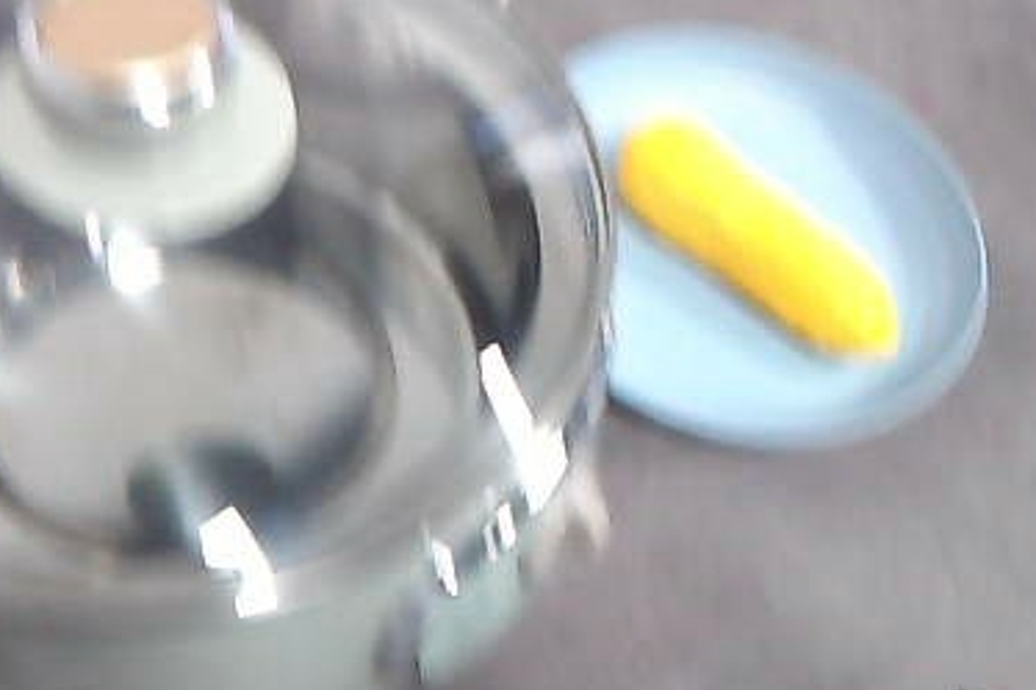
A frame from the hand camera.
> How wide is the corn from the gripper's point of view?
4.1 centimeters
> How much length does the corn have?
13.5 centimeters
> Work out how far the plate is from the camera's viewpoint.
49.0 centimeters
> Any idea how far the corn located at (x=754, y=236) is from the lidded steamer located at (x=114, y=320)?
23.5 centimeters
